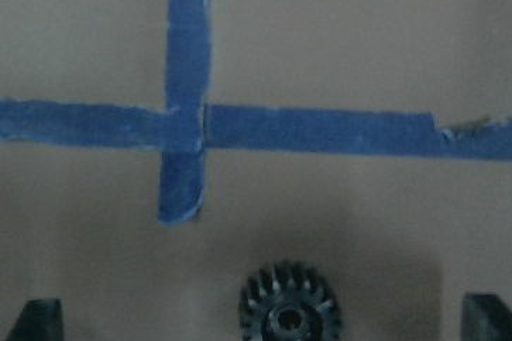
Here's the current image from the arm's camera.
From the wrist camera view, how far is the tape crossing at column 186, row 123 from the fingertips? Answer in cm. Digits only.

5.2

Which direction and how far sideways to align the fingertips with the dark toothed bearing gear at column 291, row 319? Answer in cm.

0.6 right

